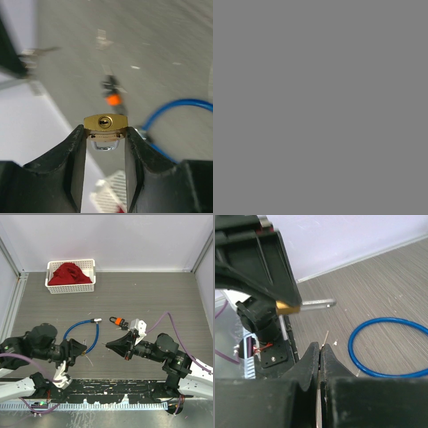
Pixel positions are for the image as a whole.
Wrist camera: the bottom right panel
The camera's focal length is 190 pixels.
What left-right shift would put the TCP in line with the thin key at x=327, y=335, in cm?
right by 1.4
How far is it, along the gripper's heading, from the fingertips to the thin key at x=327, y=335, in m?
0.222
